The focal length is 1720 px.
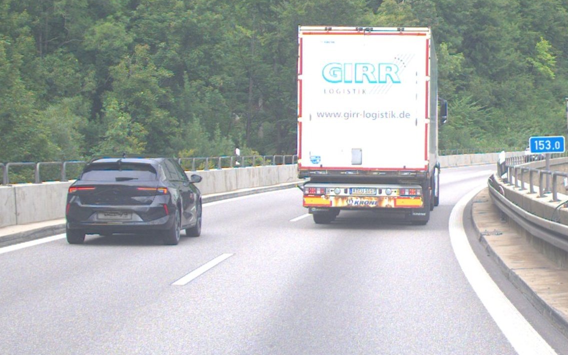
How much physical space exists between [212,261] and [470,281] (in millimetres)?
4386

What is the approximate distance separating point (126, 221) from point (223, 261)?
3282 millimetres

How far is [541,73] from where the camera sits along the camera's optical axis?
2666cm

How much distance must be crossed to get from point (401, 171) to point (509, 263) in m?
9.27

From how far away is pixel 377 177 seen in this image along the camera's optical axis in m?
36.0

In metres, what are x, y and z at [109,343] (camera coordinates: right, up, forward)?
(-1.37, -1.30, 13.56)

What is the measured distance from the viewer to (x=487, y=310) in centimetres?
1651

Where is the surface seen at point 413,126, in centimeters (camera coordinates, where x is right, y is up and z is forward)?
(242, 95, 3211)

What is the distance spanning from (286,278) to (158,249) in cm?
522

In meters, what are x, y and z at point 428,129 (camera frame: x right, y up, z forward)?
(2.70, 0.88, 32.12)

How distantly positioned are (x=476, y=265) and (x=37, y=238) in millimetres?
8247

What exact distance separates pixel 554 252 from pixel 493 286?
4240 mm

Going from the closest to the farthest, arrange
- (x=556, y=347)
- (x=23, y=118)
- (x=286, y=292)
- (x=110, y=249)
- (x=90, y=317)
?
(x=556, y=347) → (x=90, y=317) → (x=286, y=292) → (x=110, y=249) → (x=23, y=118)

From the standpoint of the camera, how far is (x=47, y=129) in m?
44.7

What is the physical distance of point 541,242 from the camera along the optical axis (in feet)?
84.4

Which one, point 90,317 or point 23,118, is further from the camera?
point 23,118

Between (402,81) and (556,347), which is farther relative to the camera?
(402,81)

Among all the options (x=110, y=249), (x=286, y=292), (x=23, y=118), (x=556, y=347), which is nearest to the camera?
(x=556, y=347)

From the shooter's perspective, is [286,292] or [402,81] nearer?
[286,292]

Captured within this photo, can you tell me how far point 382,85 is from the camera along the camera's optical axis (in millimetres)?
32178

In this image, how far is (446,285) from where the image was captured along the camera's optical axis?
64.0ft

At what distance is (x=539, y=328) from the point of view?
1490 centimetres

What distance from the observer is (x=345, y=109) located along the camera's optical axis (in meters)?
32.3
